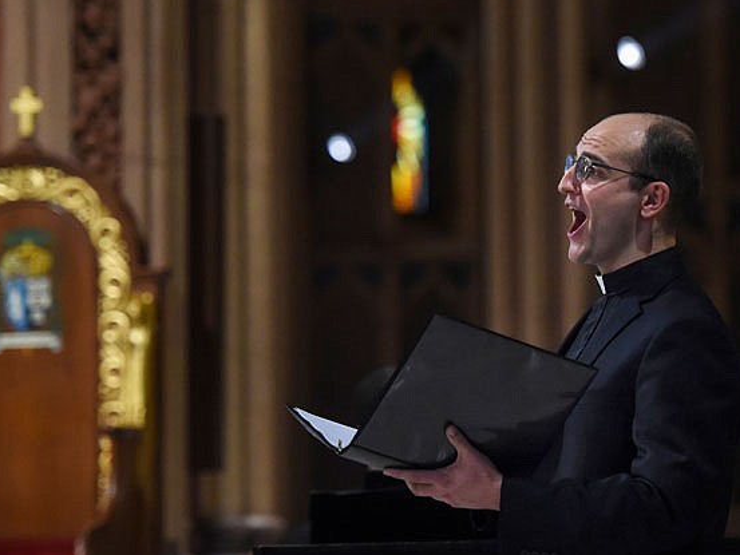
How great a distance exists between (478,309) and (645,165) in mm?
9178

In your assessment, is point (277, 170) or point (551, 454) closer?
point (551, 454)

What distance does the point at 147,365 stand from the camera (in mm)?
10689

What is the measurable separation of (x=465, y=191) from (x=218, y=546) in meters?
2.27

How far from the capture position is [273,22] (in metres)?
12.7

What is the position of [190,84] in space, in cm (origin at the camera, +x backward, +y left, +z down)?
(-1240, 73, -79)

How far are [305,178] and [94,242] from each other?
8.69 feet

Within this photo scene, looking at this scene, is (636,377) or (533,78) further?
(533,78)

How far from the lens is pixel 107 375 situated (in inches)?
423

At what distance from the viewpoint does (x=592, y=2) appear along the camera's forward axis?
42.2 ft

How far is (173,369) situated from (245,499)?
798mm

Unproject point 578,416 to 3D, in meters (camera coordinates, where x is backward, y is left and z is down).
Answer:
(-4.12, -0.28, 0.19)

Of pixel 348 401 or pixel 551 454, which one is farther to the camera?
pixel 348 401

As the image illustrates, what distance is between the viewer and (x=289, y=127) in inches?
507

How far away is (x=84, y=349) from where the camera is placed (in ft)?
35.3

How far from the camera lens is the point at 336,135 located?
13.4 m

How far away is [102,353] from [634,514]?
7114mm

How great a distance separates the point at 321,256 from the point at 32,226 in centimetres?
287

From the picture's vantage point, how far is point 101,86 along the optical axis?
12.0m

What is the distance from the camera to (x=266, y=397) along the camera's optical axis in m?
12.4

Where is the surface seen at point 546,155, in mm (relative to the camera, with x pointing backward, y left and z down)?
(-12702, -741, -511)
